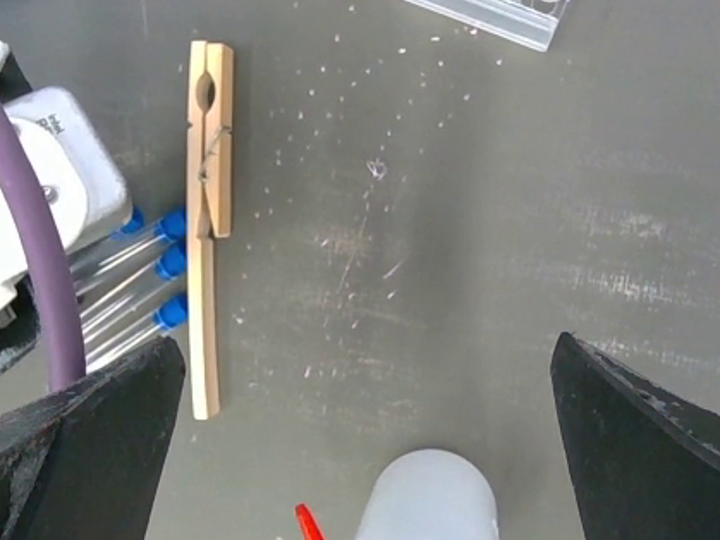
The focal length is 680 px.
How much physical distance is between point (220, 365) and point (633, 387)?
0.830 ft

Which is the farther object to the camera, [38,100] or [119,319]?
[119,319]

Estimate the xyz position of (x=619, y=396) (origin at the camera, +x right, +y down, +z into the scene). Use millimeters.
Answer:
(42, 21, 109)

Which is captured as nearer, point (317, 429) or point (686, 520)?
point (686, 520)

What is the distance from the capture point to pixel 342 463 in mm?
328

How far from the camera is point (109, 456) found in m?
0.111

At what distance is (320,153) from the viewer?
1.041ft

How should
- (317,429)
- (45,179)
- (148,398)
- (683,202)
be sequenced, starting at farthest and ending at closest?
1. (317,429)
2. (683,202)
3. (45,179)
4. (148,398)

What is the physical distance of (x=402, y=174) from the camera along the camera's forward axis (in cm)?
31.1

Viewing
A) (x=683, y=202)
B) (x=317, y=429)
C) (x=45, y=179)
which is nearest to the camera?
(x=45, y=179)

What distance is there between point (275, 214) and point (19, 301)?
0.409ft

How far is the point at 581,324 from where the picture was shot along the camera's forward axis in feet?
0.992

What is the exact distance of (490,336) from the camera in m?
0.310

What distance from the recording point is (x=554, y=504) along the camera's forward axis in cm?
31.1

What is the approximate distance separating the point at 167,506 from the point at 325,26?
0.249 metres

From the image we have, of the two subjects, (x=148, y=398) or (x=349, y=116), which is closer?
(x=148, y=398)

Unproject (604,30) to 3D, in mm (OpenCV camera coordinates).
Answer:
(108, -106, 290)

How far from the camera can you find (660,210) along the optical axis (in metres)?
0.292

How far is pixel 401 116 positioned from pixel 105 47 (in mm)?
151

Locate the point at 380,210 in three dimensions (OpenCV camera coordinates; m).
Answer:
(0.010, -0.028, 0.314)

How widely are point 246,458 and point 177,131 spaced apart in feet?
0.537

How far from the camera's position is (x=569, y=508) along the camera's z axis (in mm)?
310

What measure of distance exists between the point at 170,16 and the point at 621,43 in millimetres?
210
